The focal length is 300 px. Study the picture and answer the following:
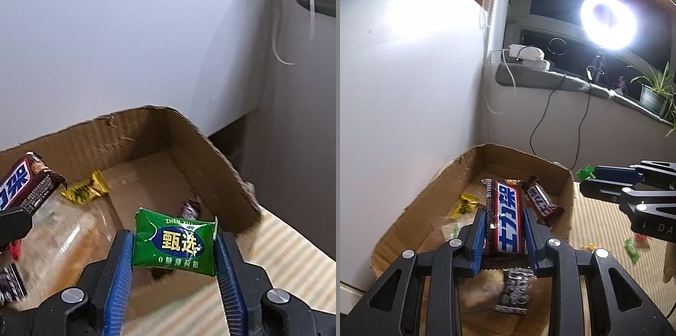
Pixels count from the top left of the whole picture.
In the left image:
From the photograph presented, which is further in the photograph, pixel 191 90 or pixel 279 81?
pixel 279 81

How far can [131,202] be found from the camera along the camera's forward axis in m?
0.275

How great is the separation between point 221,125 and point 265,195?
24.6cm

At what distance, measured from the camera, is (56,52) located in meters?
0.287

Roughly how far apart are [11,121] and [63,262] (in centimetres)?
18.5

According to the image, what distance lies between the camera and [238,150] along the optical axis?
2.323 feet

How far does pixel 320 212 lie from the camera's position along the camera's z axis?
558mm

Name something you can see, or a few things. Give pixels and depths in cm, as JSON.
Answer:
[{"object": "green candy packet", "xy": [175, 242], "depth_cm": 12.0}, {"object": "box", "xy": [218, 173], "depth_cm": 23.9}]

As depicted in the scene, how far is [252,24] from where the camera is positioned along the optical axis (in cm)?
45.4

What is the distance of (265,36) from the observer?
1.610 feet

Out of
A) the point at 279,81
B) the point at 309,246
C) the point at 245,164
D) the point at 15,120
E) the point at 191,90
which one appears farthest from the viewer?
the point at 245,164

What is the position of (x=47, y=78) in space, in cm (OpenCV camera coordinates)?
(-13.2, -9.7, 29.8)

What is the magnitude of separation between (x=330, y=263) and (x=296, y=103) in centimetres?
36.7

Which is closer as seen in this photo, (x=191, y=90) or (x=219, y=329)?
(x=219, y=329)

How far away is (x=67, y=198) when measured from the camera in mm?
241

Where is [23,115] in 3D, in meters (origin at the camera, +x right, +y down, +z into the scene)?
(-0.161, -0.058, 0.302)

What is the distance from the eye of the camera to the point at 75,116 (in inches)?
13.78

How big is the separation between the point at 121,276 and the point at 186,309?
0.437 ft
